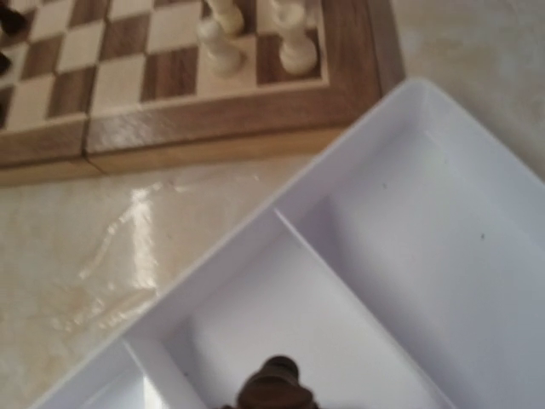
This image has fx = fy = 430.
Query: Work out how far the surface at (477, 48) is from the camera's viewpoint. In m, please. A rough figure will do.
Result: Around 0.21m.
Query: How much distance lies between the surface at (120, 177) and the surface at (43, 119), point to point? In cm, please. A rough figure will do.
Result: About 5cm apart.
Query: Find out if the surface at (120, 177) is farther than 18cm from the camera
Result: yes
